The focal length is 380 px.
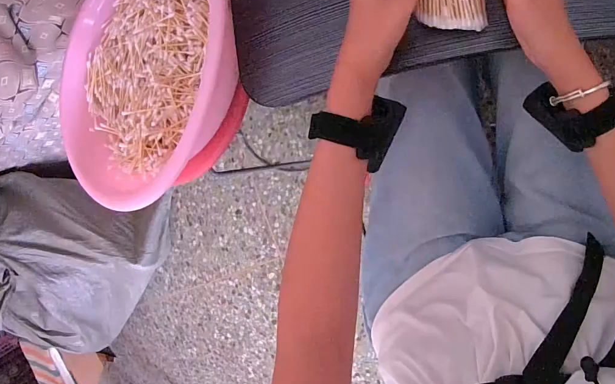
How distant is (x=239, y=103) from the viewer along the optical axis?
18.17 inches

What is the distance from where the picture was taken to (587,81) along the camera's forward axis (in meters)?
0.208

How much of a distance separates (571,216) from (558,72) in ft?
0.590

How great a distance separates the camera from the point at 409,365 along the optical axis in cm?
35.7

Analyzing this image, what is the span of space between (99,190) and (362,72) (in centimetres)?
39.2

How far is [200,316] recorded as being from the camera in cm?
114.5

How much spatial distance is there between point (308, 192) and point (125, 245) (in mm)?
868

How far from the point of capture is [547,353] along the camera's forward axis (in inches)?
9.96

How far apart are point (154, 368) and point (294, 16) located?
145.7cm

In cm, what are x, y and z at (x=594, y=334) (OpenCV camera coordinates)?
(26.1, 13.5, 25.4)

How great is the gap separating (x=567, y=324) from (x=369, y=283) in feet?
0.801

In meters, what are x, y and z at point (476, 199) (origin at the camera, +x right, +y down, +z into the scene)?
(0.193, 0.007, 0.399)

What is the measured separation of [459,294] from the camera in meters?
0.342

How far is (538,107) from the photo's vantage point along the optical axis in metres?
0.286

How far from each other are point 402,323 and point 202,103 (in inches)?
12.22

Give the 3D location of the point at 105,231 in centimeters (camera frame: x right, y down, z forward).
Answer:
(-59.4, 9.4, 96.2)

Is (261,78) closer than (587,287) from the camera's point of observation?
No

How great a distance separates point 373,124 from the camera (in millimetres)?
311

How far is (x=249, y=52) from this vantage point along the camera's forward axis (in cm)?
37.3
